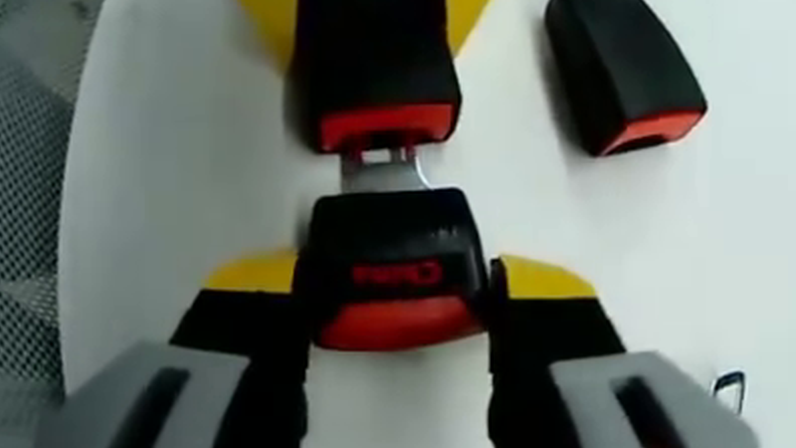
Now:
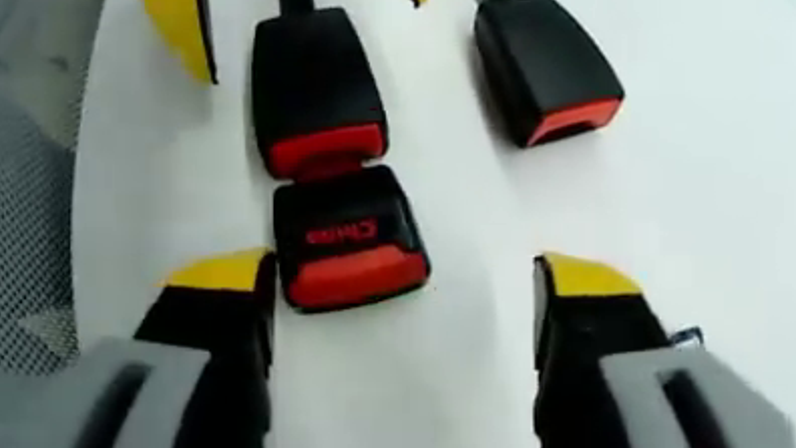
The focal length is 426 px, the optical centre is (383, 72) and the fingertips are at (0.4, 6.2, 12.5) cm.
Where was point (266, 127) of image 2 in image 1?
[315, 95]
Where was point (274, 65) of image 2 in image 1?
[326, 21]
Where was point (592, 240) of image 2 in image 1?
[656, 266]
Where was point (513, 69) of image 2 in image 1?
[597, 67]
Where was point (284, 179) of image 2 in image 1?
[329, 156]
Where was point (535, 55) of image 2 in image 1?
[619, 53]
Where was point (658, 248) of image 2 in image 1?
[716, 278]
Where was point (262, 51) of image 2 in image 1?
[312, 3]
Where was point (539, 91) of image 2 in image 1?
[625, 96]
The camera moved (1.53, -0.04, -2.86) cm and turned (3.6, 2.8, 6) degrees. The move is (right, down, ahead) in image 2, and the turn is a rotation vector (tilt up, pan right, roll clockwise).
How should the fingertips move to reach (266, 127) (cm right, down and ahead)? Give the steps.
In image 1: (315, 95)
Lens distortion: too large to triangulate
Depth by eye ≈ 15.0 cm
Right of the camera ≈ -4.3 cm
Down from the camera ≈ 2.0 cm
Offset = (right, down, depth) − fingertips = (-4.3, 2.0, 15.0) − (0.4, 6.2, 12.5) = (-4.7, -4.2, 2.5) cm
Between the fingers? no
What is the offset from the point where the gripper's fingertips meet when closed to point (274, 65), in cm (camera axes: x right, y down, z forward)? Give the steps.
In image 1: (326, 21)
Lens distortion: too large to triangulate
Depth by eye ≈ 16.7 cm
Right of the camera = (x − centre x) × depth ÷ focal length = (274 − 383) × 16.7 ÷ 426 = -4.3 cm
Down from the camera = (y − centre y) × depth ÷ focal length = (65 − 72) × 16.7 ÷ 426 = -0.3 cm
Offset = (right, down, depth) − fingertips = (-4.3, -0.3, 16.7) − (0.4, 6.2, 12.5) = (-4.7, -6.5, 4.2) cm
Between the fingers? no
